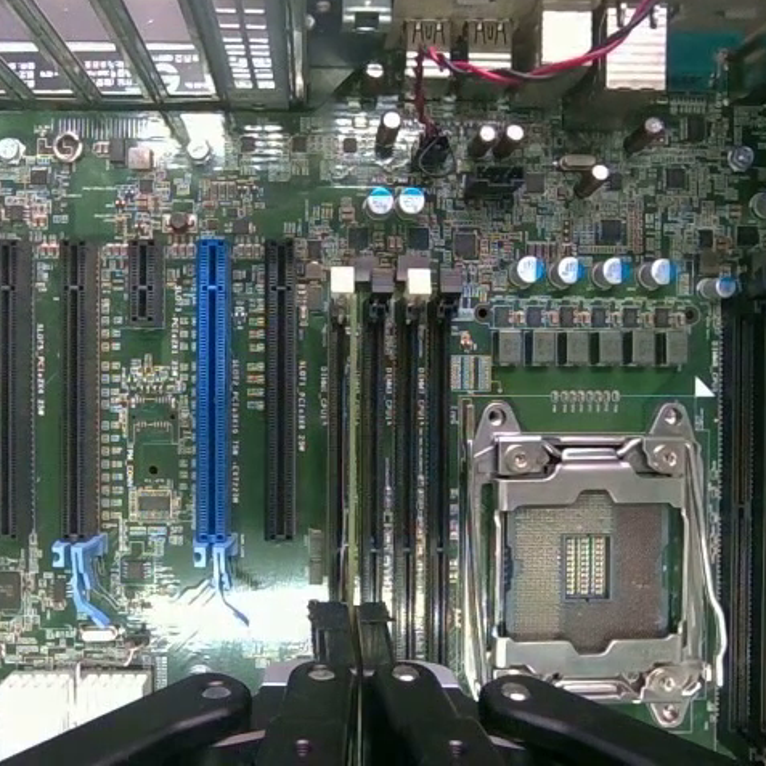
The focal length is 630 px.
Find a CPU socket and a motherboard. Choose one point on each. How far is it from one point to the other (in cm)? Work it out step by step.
CPU socket: pixel (590, 598), depth ≈ 19.8 cm
Motherboard: pixel (219, 371), depth ≈ 19.5 cm
Offset in the image plane ≈ 13.6 cm
Depth offset = 19.8 - 19.5 = 0.3 cm
Distance = √(offset in the image plane² + depth offset²) = √(13.6² + 0.3²) = 13.6 cm
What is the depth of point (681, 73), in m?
0.195
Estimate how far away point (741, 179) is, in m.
0.201
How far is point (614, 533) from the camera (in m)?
0.198
